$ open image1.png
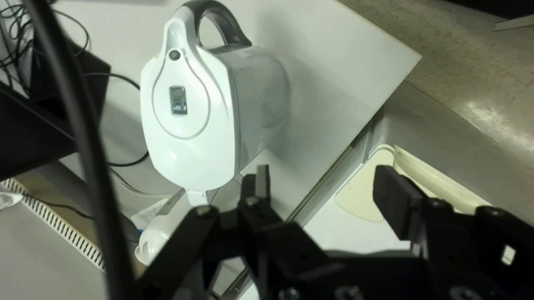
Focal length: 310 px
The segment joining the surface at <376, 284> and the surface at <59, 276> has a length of 94.7cm.
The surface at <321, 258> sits 8.6cm from the camera.
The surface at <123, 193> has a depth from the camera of 90.9cm.
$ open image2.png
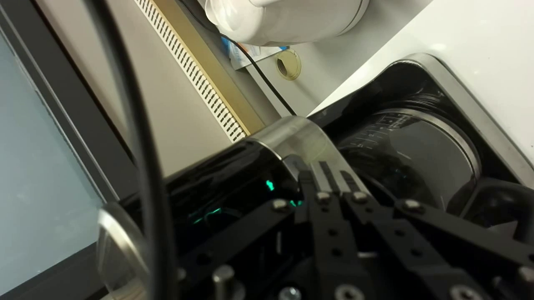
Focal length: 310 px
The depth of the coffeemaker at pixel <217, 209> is 16.1cm.
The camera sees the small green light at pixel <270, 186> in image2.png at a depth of 17.9cm.
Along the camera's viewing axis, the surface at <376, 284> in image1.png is 8.5cm out.
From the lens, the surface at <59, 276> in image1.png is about 78.8cm away.
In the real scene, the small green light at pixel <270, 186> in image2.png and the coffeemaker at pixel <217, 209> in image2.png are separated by 3.4cm, point to point.
